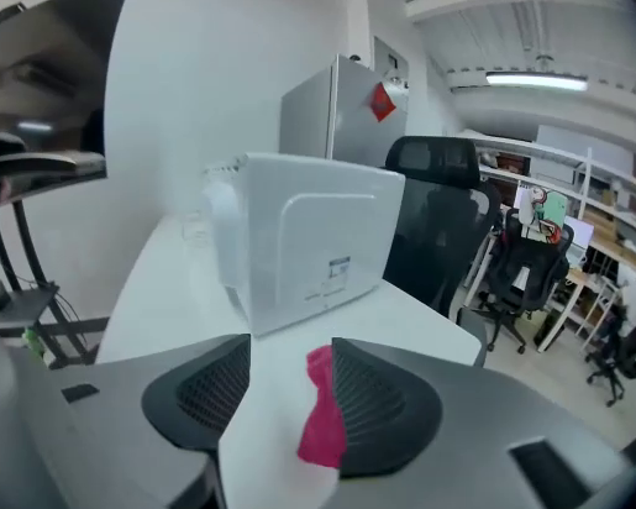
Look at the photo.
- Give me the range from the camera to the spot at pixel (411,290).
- 28.3 inches
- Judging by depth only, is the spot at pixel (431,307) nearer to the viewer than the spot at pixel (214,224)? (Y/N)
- N
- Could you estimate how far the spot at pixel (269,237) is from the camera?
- 8.0 inches
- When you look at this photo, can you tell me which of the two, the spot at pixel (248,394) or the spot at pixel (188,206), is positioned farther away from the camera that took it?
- the spot at pixel (188,206)
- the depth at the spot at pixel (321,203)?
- 8.9 inches
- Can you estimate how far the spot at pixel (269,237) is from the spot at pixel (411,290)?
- 27.2 inches
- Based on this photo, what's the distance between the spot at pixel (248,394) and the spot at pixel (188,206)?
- 41.7 inches
